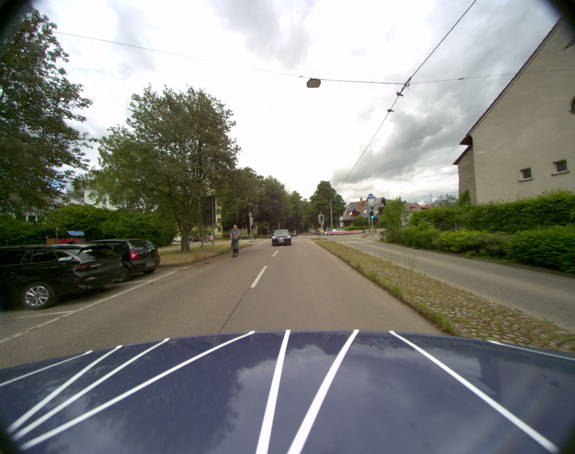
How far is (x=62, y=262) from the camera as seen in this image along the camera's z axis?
4.68 m

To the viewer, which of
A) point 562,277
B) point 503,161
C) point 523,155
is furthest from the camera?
point 503,161

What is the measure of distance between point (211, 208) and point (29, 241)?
2346cm

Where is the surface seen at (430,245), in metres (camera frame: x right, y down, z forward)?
(8.09, 0.92, 11.48)

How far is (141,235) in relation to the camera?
19182 mm

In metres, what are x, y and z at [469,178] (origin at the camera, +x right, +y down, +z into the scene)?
(17.86, -5.01, 19.97)

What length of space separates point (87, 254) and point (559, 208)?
17166 mm

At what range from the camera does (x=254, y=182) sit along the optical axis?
1251 cm

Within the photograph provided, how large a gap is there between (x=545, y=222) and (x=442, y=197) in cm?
4046

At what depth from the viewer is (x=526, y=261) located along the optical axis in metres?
6.60

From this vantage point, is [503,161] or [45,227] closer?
[503,161]

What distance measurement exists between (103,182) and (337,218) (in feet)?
212

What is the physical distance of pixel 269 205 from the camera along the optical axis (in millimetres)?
48272

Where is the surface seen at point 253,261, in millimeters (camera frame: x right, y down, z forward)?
(-1862, 1664, 10596)

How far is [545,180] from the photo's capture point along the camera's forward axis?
14.2m

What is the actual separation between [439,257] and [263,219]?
154 feet

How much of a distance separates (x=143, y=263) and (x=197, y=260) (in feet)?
10.6

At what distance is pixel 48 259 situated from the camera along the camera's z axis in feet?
15.3

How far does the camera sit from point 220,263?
34.5 ft

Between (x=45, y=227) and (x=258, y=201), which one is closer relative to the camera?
(x=45, y=227)

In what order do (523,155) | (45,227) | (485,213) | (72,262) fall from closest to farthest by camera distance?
(72,262) < (485,213) < (523,155) < (45,227)

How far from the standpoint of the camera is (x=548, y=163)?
46.1ft

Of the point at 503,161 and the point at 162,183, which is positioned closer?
the point at 162,183
